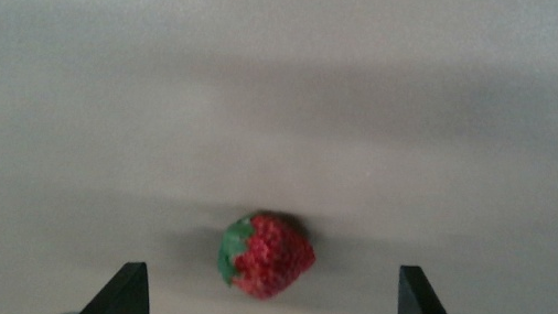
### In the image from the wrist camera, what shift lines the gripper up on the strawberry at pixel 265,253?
Left by 0.005 meters / up by 0.009 meters

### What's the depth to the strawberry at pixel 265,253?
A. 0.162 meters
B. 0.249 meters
A

